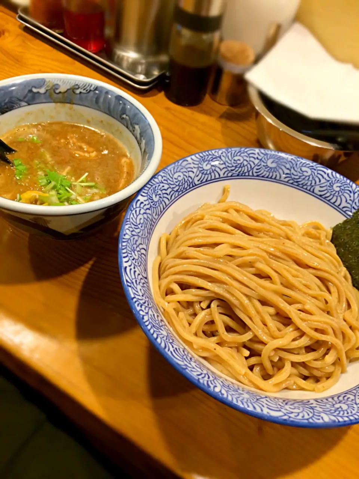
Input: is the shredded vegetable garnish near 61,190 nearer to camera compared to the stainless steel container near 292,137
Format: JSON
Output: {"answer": true}
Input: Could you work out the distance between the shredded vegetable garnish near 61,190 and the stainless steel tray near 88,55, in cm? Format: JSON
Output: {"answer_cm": 30.4}
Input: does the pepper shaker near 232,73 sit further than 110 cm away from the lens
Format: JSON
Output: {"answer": false}
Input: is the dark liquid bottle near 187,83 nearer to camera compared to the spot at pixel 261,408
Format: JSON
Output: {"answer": false}
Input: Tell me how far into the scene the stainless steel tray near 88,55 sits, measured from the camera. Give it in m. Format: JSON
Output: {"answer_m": 0.710}
